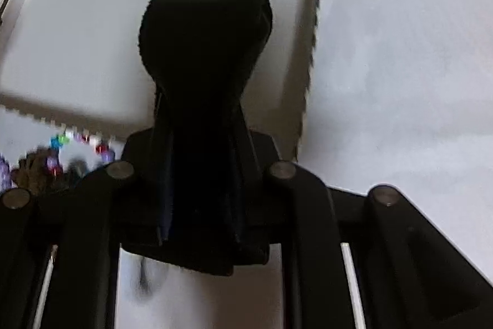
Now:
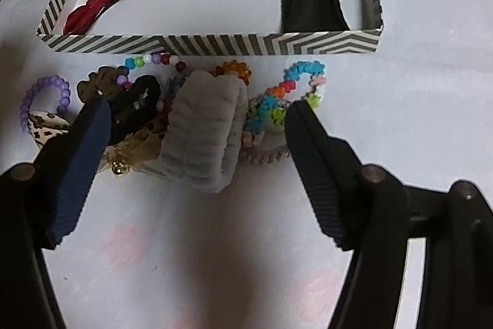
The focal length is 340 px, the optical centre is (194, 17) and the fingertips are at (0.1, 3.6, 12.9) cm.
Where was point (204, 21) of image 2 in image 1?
[127, 86]
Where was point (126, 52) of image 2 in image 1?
[51, 124]
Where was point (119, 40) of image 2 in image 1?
[44, 107]
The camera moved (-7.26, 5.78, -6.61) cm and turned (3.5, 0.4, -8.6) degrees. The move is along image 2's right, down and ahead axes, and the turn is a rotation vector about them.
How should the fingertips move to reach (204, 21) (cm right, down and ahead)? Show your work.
In image 1: (127, 86)
Lens distortion: small
With the camera's turn undone = (127, 86) rotated by (-3.5, -0.4, 8.6) degrees = (112, 97)
Parallax in x = 112 − 204 = -92 px
Pixels from centre = 112 − 194 = -82 px
Depth = (focal length × move right − pixels from centre × move ahead) ÷ parallax = (340 × (-7.26) − (-82) × (-6.61)) ÷ (-92) = (-2468.4 − 542.02) ÷ (-92) = -3010.42 ÷ (-92) = 32.7 cm
Right of the camera = (x − centre x) × depth ÷ focal length = (204 − 194) × 32.7 ÷ 340 = 1.0 cm
Down from the camera = (y − centre y) × depth ÷ focal length = (21 − 17) × 32.7 ÷ 340 = 0.4 cm
From the fingertips = (right, down, depth) − fingertips = (1.0, 0.4, 32.7) − (0.1, 3.6, 12.9) = (0.9, -3.2, 19.8) cm
Between the fingers? no
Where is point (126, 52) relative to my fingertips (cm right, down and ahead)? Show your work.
In image 1: (51, 124)
Lens distortion: too large to triangulate
Depth ≈ 32.0 cm
Right of the camera ≈ -6.6 cm
Down from the camera ≈ 3.3 cm
From the fingertips = (right, down, depth) − fingertips = (-6.6, 3.3, 32.0) − (0.1, 3.6, 12.9) = (-6.7, -0.3, 19.1) cm
Between the fingers? no
